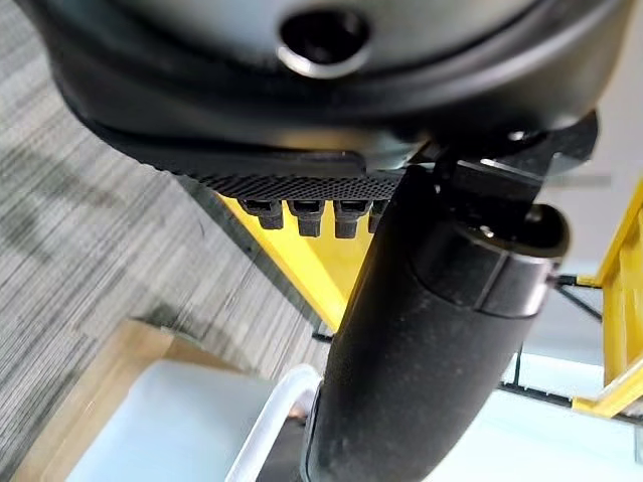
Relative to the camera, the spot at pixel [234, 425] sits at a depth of 0.405 m.
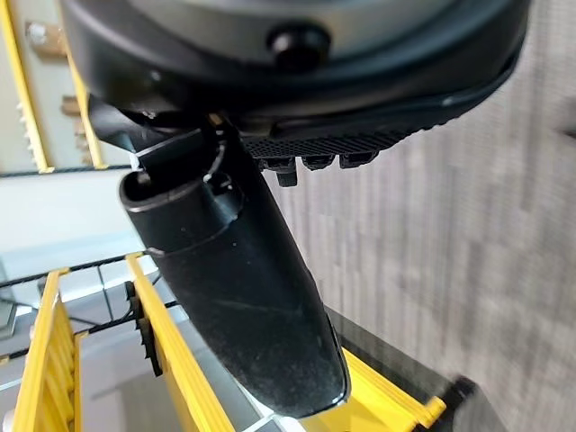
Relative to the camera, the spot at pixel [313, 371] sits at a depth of 0.103 m.
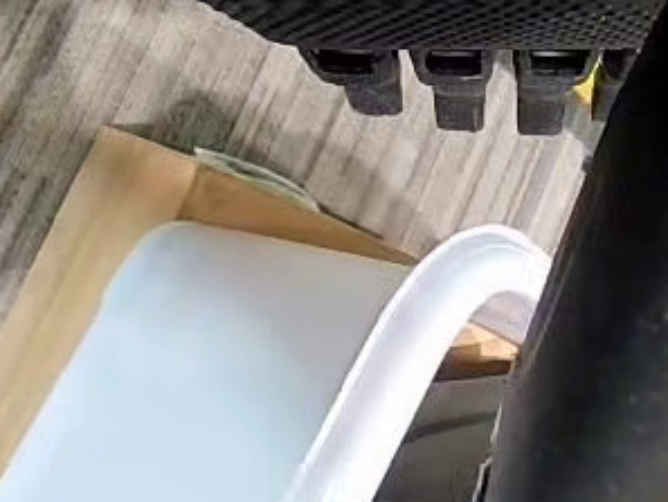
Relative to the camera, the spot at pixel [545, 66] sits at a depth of 0.143 m.
